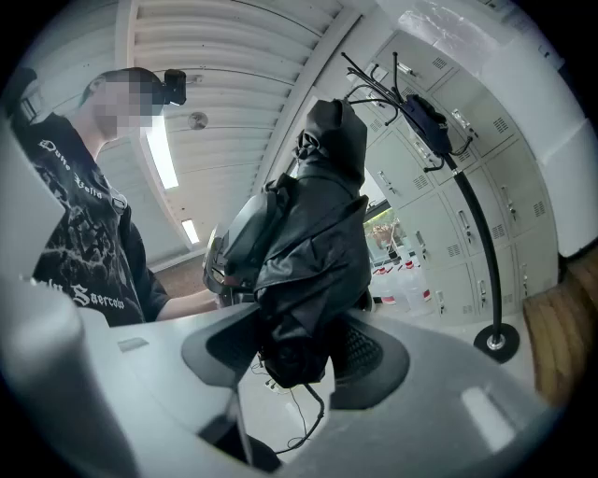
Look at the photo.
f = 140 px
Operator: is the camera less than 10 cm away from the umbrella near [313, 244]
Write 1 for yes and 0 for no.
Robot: 1
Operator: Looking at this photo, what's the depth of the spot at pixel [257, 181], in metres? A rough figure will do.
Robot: 2.91 m
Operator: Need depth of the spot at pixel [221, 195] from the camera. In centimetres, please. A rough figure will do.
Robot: 280 cm
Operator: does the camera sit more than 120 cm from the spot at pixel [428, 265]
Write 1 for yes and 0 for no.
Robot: 0
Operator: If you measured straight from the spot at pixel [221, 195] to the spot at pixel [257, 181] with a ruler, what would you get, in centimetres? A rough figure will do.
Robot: 84 cm
